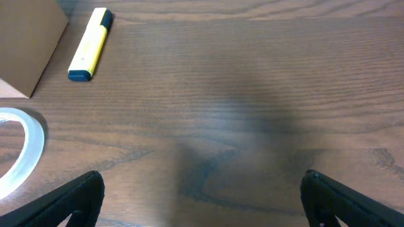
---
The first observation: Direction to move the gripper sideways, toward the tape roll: left.
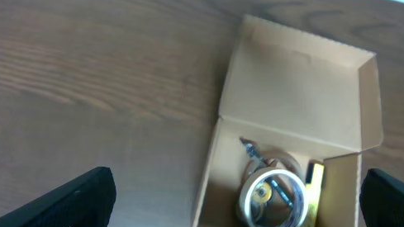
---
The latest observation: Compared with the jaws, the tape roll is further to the right in the image.
